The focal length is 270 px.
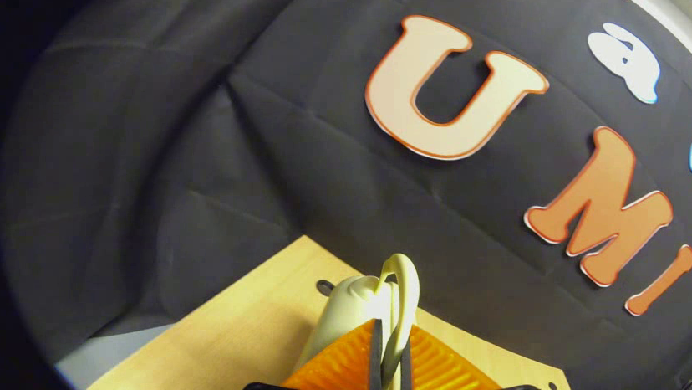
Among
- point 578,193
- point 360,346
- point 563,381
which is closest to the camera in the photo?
point 360,346

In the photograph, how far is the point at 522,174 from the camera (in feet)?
1.54

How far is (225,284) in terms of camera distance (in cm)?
76.5

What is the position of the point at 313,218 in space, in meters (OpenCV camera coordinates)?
(-0.088, 0.072, 0.716)

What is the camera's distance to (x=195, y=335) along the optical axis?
0.31 metres

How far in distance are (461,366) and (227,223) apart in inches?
30.48

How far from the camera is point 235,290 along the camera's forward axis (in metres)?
0.46

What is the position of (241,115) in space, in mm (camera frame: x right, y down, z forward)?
(-283, -236, 648)

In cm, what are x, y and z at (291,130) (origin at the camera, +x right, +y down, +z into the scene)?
(-13.7, -17.5, 62.6)

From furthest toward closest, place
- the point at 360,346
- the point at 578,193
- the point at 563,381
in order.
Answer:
1. the point at 563,381
2. the point at 578,193
3. the point at 360,346

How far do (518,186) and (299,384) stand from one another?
566 mm

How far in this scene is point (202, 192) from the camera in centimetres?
70.5

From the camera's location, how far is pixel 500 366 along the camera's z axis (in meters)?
0.53

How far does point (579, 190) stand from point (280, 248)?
823 mm

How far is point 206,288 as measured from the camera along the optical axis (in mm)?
750

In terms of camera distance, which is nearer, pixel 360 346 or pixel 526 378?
pixel 360 346

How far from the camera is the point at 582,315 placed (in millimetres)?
483

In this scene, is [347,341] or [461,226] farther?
[461,226]

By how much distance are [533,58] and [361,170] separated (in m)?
0.48

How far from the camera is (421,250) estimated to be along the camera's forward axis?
24.20 inches

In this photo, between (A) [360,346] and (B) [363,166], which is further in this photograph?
(B) [363,166]

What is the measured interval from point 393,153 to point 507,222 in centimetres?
31.1

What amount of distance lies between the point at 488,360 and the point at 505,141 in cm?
69.0
